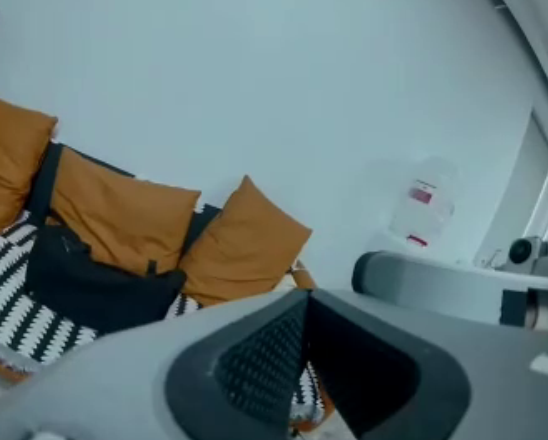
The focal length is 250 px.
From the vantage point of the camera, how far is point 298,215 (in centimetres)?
122.7

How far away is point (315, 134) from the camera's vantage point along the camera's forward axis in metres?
1.10

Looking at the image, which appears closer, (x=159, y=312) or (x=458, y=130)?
(x=159, y=312)

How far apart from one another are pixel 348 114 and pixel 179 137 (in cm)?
78.0

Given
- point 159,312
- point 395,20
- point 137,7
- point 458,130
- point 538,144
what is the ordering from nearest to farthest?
point 159,312
point 137,7
point 395,20
point 458,130
point 538,144

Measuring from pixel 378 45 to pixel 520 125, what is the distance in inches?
67.11

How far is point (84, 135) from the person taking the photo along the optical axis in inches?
34.28

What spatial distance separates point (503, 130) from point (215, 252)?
223.3 centimetres

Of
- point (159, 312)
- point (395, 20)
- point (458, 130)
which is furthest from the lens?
point (458, 130)

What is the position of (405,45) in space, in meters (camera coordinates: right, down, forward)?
(0.695, -0.914, 1.020)

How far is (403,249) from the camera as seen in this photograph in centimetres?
120.4

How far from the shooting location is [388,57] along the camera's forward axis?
102.7cm

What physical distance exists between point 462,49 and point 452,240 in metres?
1.37

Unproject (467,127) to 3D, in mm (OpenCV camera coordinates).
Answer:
(1290, -576, 1312)

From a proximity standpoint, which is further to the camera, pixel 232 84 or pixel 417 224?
pixel 417 224

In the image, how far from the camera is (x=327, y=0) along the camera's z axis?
86.2 centimetres

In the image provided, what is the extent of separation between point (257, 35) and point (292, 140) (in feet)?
1.59

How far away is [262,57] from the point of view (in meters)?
0.92

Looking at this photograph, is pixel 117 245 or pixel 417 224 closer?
pixel 117 245

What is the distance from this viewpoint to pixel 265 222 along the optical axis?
1.05 meters

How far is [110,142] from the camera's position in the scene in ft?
2.98

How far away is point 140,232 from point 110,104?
1.711ft

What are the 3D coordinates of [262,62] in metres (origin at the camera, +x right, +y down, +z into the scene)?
(-0.063, -0.652, 0.924)
